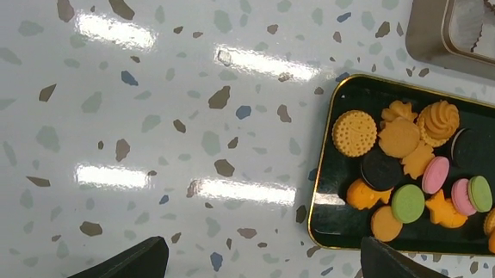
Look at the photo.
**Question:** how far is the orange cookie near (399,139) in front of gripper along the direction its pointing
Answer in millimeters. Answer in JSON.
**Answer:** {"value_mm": 184}

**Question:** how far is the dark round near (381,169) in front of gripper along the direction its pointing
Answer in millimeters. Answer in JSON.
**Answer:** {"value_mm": 165}

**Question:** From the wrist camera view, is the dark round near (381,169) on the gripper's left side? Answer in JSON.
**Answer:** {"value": false}

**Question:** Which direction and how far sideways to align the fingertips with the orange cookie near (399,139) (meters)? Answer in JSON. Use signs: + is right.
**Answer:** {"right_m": 0.130}

